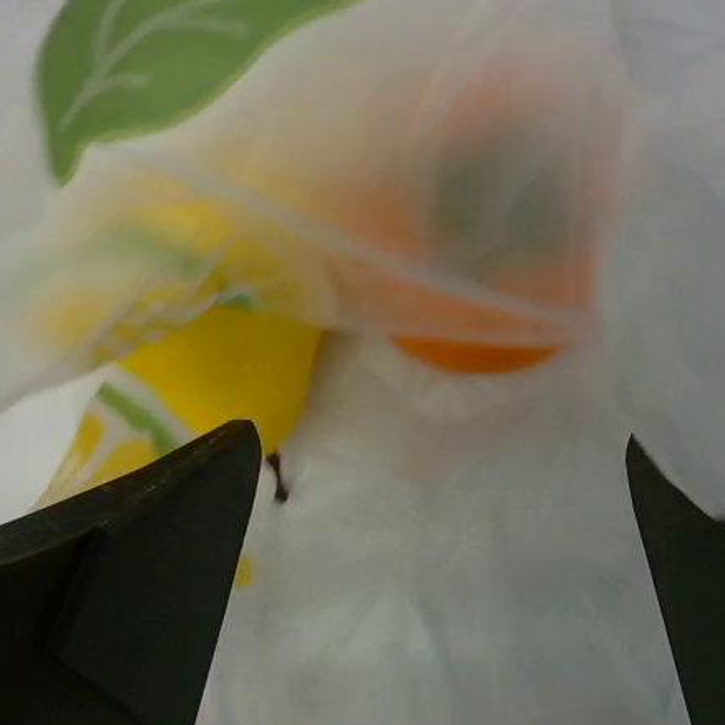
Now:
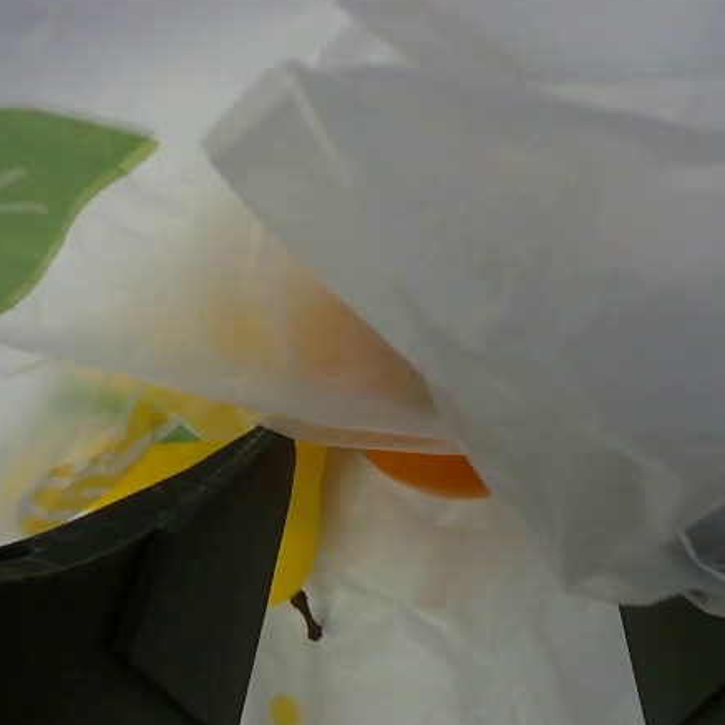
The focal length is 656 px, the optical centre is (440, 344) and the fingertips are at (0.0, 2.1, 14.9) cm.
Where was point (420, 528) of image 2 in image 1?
[398, 406]
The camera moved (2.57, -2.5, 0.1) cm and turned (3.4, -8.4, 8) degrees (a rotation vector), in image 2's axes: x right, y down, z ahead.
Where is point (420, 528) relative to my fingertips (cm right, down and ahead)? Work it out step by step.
In image 1: (398, 406)
Lens distortion: small
With the camera's turn undone = (398, 406) rotated by (-3.4, 8.4, -8) degrees = (506, 444)
Shift in x = 506 - 420 = 86 px
Pixels from centre = 506 - 440 = 66 px
Depth = (focal length * move right - pixels from centre * move ahead) / shift = (656 * 2.57 - 66 * 0.1) / 86 = (1685.92 - 6.6) / 86 = 1679.32 / 86 = 19.5 cm
Right of the camera = (x - centre x) * depth / focal length = (420 - 440) * 19.5 / 656 = -0.6 cm
Down from the camera = (y - centre y) * depth / focal length = (528 - 344) * 19.5 / 656 = 5.5 cm
From the fingertips = (right, down, depth) - fingertips = (-0.6, 5.5, 19.5) - (0.0, 2.1, 14.9) = (-0.6, 3.4, 4.6) cm
Between the fingers? no
